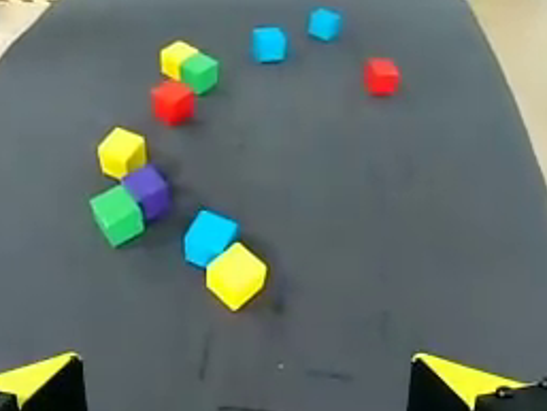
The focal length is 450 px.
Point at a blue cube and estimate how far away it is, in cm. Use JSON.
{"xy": [213, 231], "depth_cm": 32.7}
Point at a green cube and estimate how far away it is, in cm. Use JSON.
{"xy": [118, 218], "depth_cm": 32.3}
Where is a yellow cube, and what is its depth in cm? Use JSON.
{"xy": [237, 273], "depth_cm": 30.7}
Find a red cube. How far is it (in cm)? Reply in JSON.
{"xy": [175, 103], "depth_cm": 41.3}
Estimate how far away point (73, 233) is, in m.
0.345
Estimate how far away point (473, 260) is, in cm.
37.5
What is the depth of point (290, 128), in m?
0.450
